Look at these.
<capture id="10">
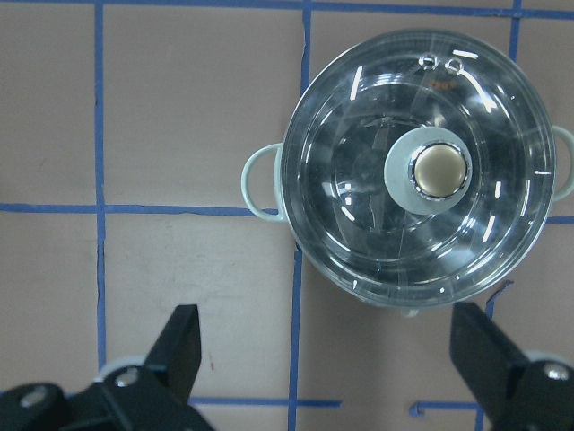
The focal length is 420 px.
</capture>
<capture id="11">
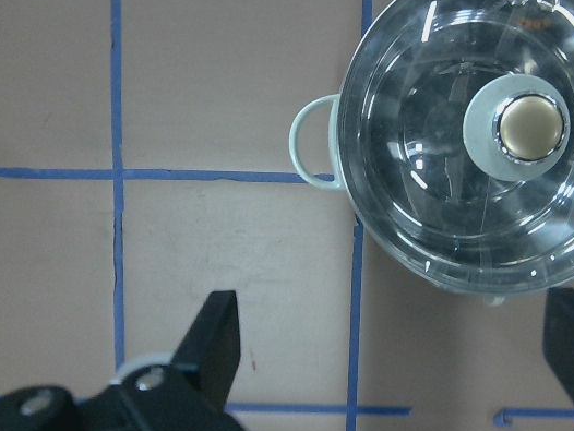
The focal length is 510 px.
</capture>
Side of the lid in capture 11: right.
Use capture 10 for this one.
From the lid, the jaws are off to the left as seen in the photo.
